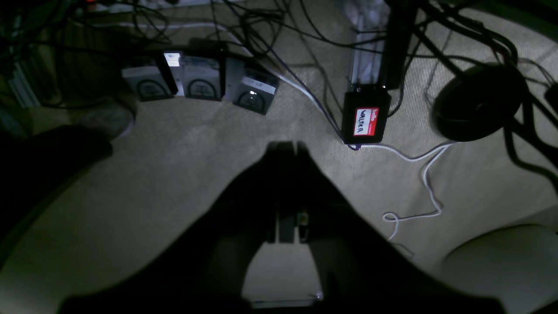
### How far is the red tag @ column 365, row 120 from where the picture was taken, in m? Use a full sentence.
The camera sees the red tag @ column 365, row 120 at a depth of 0.537 m.

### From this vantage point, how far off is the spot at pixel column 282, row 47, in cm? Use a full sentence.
The range from the camera to the spot at pixel column 282, row 47 is 52.3 cm.

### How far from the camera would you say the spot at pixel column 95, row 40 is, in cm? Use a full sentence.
The spot at pixel column 95, row 40 lies at roughly 51.8 cm from the camera.

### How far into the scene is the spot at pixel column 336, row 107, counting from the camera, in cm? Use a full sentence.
The camera sees the spot at pixel column 336, row 107 at a depth of 59.9 cm.

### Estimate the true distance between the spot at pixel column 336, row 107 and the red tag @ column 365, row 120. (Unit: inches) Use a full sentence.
The vector from the spot at pixel column 336, row 107 to the red tag @ column 365, row 120 has a length of 3.6 in.

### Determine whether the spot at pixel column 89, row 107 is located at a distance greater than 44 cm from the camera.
yep

